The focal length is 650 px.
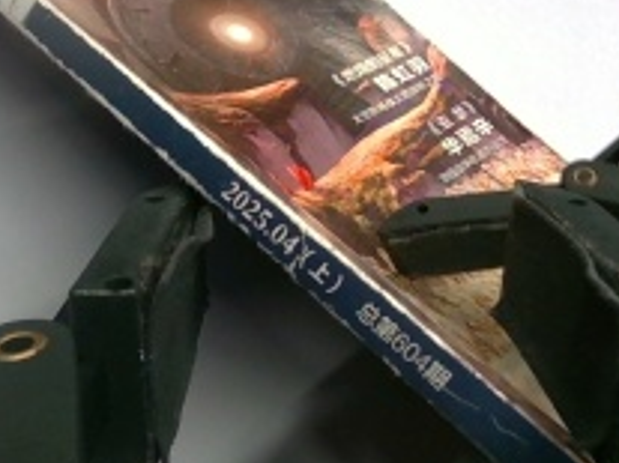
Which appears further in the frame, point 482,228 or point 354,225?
point 354,225

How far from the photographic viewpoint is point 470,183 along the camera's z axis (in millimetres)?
205

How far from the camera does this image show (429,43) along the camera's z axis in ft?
0.797

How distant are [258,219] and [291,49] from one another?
133mm

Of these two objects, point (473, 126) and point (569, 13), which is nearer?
point (473, 126)

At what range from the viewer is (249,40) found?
218 millimetres

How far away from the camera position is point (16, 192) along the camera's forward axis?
0.163 metres

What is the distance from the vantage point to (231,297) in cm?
16.7

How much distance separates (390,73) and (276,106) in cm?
4.9

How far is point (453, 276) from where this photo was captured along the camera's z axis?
0.175m

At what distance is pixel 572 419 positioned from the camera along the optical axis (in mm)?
85

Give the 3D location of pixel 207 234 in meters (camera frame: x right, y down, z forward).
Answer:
(-0.016, 0.000, 0.099)

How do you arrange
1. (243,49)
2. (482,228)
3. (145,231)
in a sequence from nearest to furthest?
(145,231), (482,228), (243,49)

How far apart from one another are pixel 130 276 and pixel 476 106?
0.181m

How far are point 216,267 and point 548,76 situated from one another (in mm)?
195

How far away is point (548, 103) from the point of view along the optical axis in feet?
0.906

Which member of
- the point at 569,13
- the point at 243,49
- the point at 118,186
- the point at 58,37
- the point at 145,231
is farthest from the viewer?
the point at 569,13

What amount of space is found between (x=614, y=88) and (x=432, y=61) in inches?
4.71

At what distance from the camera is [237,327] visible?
6.38 inches

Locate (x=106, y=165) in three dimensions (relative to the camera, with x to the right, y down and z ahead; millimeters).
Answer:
(-56, -18, 178)

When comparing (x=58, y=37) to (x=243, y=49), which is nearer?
(x=58, y=37)

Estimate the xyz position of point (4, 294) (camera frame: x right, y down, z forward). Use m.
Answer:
(-0.069, 0.014, 0.147)

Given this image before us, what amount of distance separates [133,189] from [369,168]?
6.9cm
